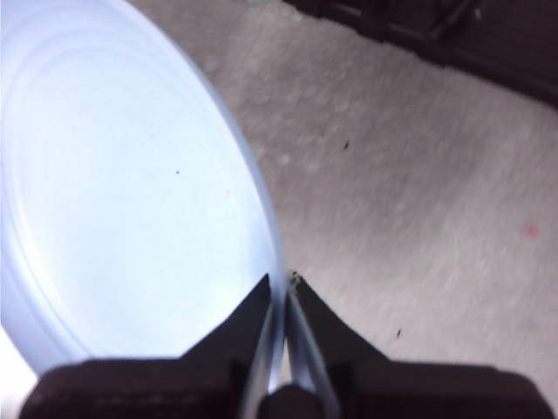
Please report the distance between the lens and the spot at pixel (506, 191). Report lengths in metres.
0.315

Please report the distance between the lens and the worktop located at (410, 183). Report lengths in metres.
0.330

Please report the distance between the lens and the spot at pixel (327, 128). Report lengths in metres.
0.344

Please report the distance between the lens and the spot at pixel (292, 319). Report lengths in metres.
0.106

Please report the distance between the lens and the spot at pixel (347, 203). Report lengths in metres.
0.340

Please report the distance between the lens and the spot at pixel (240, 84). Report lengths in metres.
0.360

